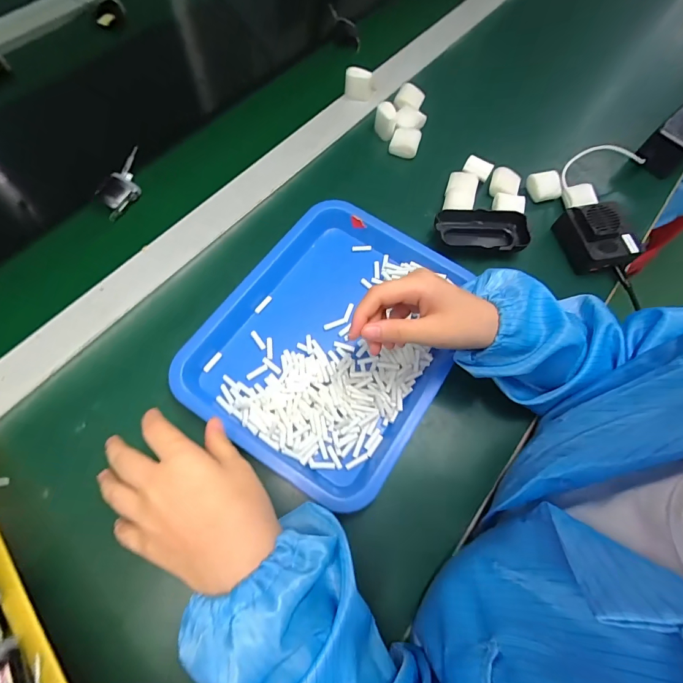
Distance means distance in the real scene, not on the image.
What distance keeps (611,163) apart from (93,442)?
0.718 m

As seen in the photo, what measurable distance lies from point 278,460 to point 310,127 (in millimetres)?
447

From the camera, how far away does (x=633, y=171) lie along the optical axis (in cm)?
54.4

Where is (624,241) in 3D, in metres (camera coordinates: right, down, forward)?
(0.338, -0.120, 0.462)

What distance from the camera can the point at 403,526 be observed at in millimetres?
365

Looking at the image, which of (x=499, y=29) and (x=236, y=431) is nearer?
(x=236, y=431)

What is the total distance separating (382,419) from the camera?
1.249 ft

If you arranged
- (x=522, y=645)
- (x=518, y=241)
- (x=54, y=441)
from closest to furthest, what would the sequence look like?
(x=522, y=645) → (x=54, y=441) → (x=518, y=241)

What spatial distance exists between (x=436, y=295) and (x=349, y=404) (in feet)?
0.459

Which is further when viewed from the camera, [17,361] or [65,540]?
[17,361]

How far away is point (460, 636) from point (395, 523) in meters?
0.139

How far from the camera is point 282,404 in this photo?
1.213 feet

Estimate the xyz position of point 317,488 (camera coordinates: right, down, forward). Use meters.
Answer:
(-0.021, 0.128, 0.335)

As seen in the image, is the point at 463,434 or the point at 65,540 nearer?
the point at 65,540

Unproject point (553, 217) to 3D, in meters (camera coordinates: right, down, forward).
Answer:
(0.280, -0.164, 0.510)

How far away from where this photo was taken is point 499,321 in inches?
12.40

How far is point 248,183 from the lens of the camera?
18.96 inches

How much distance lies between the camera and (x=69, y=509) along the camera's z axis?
33.6cm

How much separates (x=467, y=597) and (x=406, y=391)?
18.4cm

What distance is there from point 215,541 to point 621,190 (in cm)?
67.6

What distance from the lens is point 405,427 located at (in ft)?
1.212

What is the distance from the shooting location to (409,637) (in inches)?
12.55

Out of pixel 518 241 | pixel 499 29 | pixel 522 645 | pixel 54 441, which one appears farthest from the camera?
pixel 499 29
